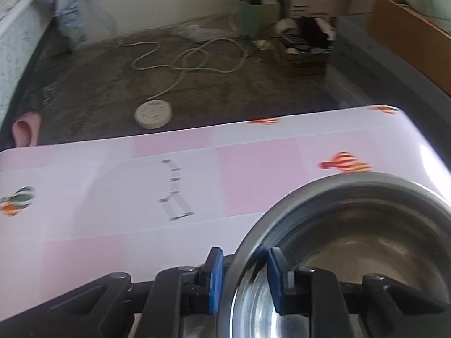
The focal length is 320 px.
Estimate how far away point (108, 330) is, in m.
0.067
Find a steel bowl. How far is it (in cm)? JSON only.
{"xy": [381, 244], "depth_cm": 16.9}
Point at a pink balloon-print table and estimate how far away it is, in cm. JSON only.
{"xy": [108, 218], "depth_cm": 30.2}
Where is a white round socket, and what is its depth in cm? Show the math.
Position in the image: (153, 113)
Opposite edges: (135, 120), (172, 109)
Size in the image = sqrt((172 - 135)^2 + (120 - 109)^2) = 39 px
Actual size: about 13.4 cm
Depth = focal length * actual size / size in the image = 320 * 13.4 / 39 = 109.9 cm
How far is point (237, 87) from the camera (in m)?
1.141
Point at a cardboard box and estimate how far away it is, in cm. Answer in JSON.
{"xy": [448, 59], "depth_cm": 52.4}
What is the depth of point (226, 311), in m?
0.128
